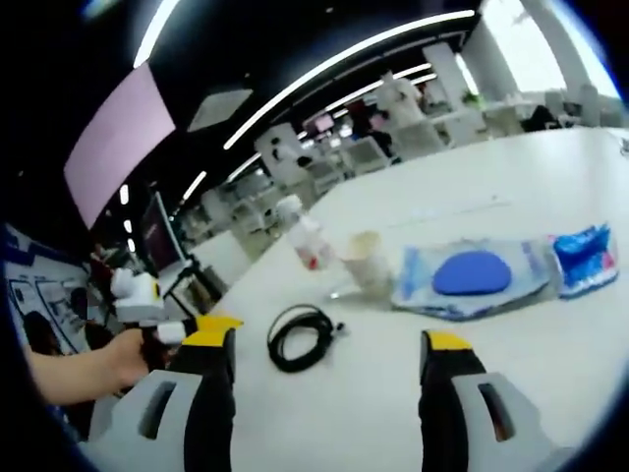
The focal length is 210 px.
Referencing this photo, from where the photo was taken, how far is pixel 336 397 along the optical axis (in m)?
0.18

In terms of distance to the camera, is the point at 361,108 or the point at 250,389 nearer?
the point at 250,389

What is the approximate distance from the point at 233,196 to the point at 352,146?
374.8 cm

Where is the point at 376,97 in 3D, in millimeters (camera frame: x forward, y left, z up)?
(2121, -655, 1789)

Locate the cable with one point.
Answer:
[301, 337]

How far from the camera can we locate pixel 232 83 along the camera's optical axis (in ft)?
7.33

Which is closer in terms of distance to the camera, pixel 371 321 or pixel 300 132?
pixel 371 321

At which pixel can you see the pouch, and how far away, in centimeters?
[474,276], 20.9 centimeters

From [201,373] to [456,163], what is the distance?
0.80 meters

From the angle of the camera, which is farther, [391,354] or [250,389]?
[250,389]

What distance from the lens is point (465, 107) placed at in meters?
2.23

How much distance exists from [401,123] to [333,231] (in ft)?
7.29

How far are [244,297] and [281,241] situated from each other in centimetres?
29.7

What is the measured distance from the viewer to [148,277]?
8.05 inches

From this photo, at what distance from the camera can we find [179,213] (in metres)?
4.42

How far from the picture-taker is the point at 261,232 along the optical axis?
3.35m

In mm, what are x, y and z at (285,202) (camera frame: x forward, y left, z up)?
(289, 55, 54)

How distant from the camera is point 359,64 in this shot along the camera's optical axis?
3479 mm

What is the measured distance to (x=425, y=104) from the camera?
3.96 m
